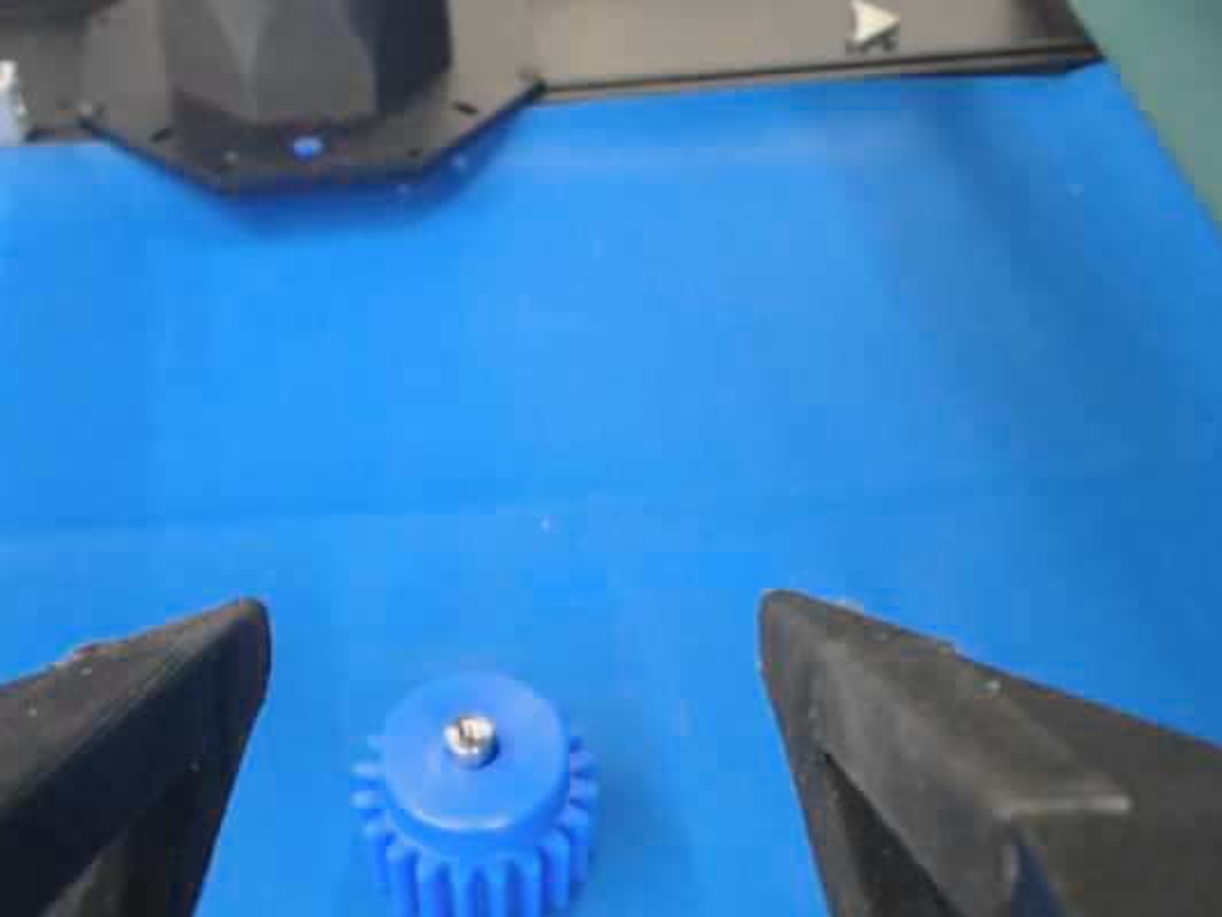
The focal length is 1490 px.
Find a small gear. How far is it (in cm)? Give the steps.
Pixel: (478, 794)
Edges: (357, 807), (593, 807)
Apparent span = 593 - 357 = 236 px
Actual span ≈ 6.1 cm
Depth = focal length × actual span / apparent span = 1490 × 6.1 / 236 = 38.5 cm
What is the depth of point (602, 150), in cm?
64.3
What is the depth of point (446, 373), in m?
0.545
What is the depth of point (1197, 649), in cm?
45.3
